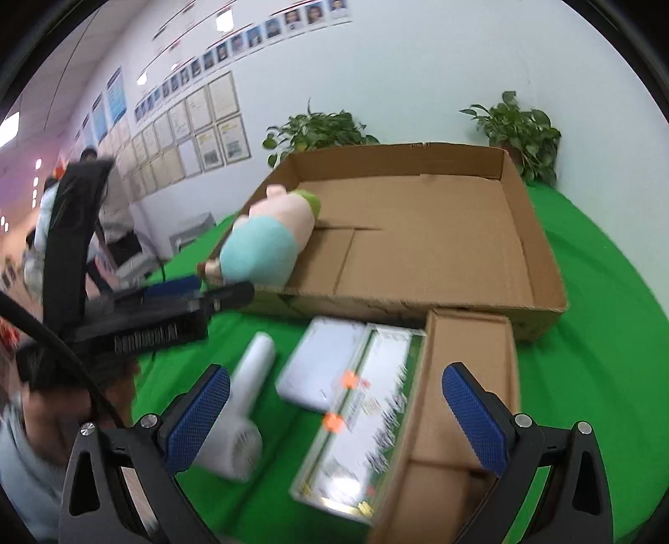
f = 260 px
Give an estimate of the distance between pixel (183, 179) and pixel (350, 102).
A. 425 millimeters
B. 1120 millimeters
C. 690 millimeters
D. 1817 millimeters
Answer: D.
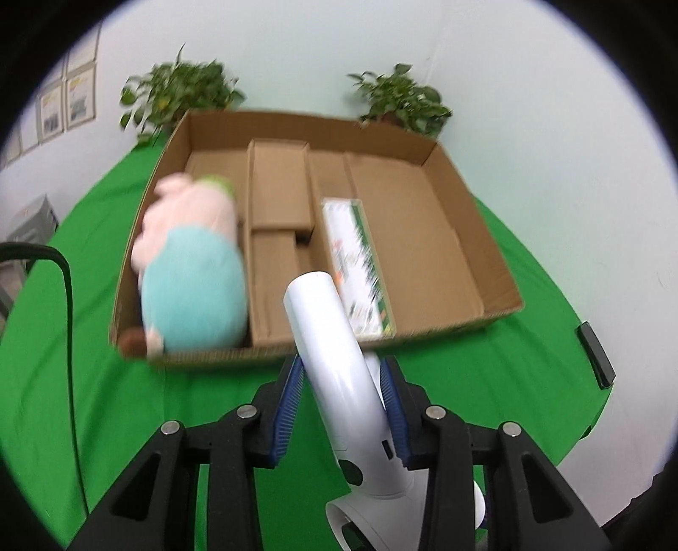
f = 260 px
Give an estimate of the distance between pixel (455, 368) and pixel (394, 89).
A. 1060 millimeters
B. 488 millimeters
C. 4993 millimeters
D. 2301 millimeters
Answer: A.
